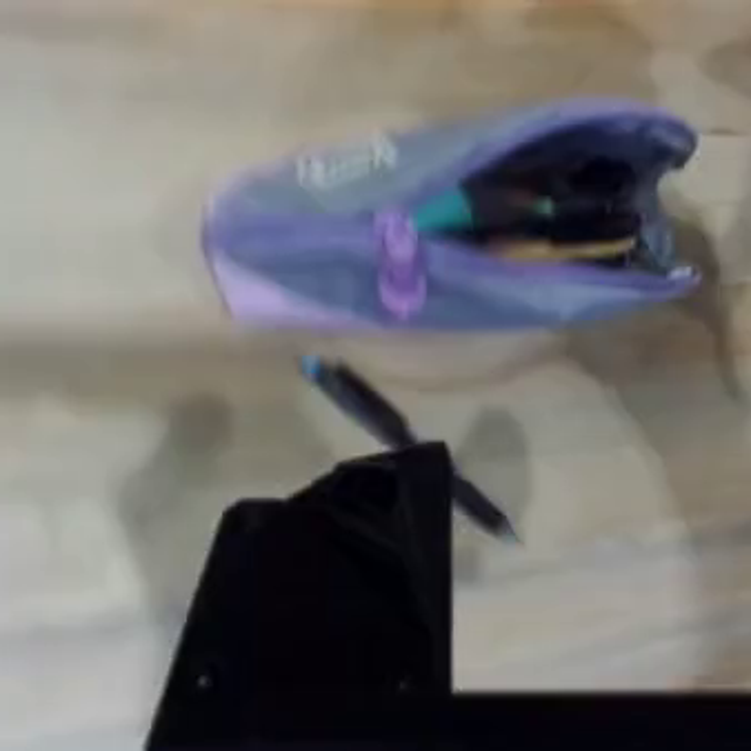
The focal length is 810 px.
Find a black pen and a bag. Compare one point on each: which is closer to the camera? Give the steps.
Black pen: at (332, 376), depth: about 38.9 cm
Bag: at (323, 258), depth: about 32.0 cm
Comparison: 32.0 < 38.9
Answer: bag
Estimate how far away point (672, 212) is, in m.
0.470
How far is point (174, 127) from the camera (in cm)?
37.4
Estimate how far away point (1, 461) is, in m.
0.345
